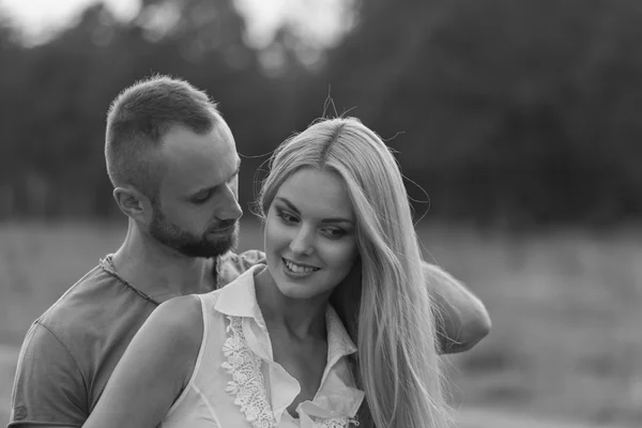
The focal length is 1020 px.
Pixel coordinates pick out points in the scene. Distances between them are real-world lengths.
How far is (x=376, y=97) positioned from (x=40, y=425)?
3113 cm

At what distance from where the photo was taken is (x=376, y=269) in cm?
274

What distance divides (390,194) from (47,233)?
2773cm

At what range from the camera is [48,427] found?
272cm

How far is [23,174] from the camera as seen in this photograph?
4378 centimetres

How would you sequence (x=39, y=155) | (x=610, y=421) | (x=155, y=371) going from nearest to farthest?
(x=155, y=371) < (x=610, y=421) < (x=39, y=155)

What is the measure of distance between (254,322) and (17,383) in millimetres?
691

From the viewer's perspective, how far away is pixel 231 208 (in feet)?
10.1

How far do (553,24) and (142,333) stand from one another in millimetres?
33042

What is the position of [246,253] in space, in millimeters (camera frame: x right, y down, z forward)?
(-258, 135, 3533)

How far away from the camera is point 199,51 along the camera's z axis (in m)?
40.2

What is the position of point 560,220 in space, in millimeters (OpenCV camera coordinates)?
(8334, 242, 35500)

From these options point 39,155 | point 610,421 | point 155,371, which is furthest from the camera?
point 39,155

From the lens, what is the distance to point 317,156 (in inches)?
104

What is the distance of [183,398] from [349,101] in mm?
32949

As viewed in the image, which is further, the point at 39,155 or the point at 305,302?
the point at 39,155

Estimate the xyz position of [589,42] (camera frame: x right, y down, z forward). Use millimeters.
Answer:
(8864, -5679, 33688)

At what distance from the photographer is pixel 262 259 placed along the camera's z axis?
3.33m

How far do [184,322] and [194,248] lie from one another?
60 cm

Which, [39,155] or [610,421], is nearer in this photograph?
[610,421]

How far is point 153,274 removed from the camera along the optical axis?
10.1 ft

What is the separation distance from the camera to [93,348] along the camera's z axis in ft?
9.24
